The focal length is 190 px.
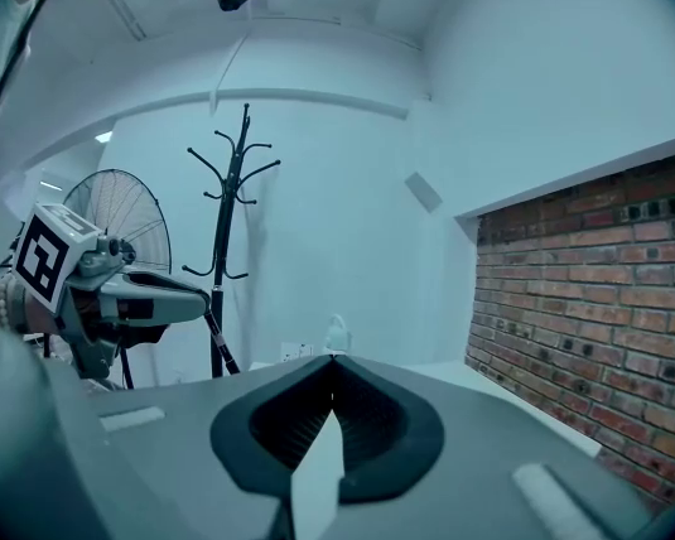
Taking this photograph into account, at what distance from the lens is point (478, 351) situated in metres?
0.762

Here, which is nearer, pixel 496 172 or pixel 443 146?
pixel 496 172

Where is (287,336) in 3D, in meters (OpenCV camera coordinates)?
(-0.254, 0.335, 0.920)

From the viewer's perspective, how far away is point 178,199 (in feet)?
2.781

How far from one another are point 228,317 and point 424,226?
1.143 meters

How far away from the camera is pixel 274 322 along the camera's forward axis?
3.003 ft

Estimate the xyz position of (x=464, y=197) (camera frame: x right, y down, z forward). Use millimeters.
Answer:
(603, -339, 769)

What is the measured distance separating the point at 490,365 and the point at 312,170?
1.281 meters

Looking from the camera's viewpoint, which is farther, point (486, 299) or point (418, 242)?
point (418, 242)

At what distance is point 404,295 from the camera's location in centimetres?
96.1

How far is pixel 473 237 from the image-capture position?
85.3 cm

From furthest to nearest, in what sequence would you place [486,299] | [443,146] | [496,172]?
[443,146] → [486,299] → [496,172]

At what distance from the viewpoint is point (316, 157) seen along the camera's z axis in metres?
0.923

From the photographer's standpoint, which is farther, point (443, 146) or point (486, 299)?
point (443, 146)

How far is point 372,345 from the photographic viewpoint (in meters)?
0.950

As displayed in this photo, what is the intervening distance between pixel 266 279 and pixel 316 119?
3.105ft

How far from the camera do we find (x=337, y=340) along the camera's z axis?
0.474 metres

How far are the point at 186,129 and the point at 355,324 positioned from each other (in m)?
1.578

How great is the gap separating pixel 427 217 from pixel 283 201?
2.537ft

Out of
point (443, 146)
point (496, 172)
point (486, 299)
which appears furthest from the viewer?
point (443, 146)

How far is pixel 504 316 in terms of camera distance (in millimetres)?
659

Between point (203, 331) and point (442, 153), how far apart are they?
158.0cm

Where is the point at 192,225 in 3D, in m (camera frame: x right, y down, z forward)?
(-0.773, -0.234, 0.856)
